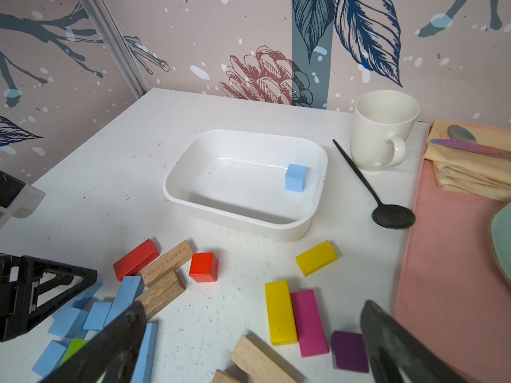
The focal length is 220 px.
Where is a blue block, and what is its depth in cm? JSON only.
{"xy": [296, 170], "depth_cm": 35.8}
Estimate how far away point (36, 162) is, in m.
0.571
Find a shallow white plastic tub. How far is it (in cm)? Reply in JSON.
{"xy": [224, 180], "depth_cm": 41.3}
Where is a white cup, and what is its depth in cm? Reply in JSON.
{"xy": [386, 112], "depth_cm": 34.2}
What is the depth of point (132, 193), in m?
0.435
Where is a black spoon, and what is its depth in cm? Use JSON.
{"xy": [390, 216], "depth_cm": 29.7}
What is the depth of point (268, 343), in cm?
24.8
